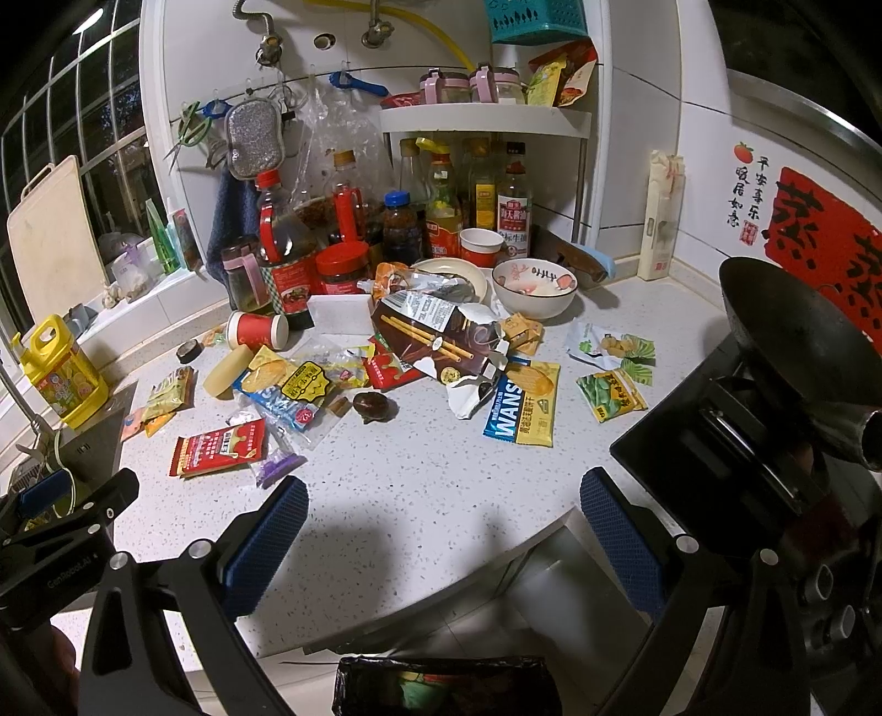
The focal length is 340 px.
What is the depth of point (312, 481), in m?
0.315
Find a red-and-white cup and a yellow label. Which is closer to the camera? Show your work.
Red-and-white cup: pixel (479, 244), depth: about 50.8 cm
Yellow label: pixel (307, 384), depth: about 37.9 cm
Compare the depths: 37.9 < 50.8
Closer: yellow label
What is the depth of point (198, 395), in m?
0.413
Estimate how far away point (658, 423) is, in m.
0.335
